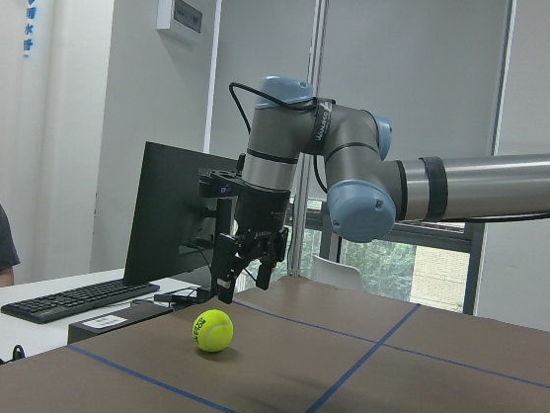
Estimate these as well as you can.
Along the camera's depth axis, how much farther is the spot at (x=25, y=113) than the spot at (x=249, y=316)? My estimate is 140 centimetres.
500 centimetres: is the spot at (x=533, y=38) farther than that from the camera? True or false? false
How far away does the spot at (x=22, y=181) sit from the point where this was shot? 240 centimetres or so.
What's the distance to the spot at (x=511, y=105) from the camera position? Looks like 216 centimetres.
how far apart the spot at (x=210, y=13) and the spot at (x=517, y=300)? Close to 240 centimetres.
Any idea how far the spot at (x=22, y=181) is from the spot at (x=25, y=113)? Roughly 35 centimetres.
